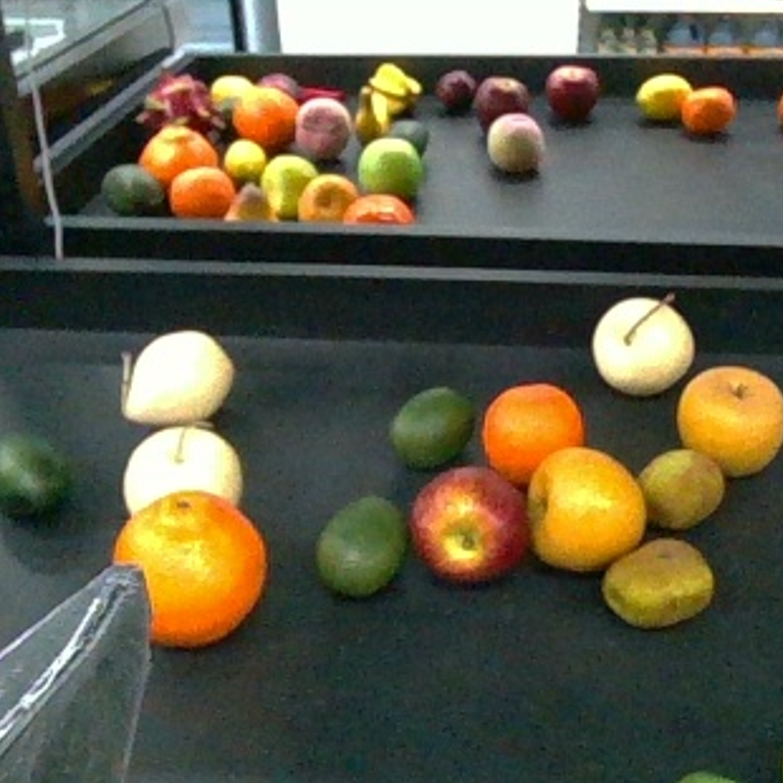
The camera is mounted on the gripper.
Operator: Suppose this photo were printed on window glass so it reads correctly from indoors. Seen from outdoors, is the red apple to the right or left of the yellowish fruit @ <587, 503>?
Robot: Right.
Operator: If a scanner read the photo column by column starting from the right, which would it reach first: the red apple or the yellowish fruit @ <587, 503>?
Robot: The yellowish fruit.
